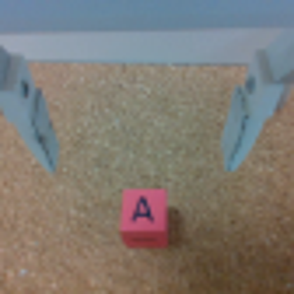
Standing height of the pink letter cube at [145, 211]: 4 cm
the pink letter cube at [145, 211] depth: 28 cm
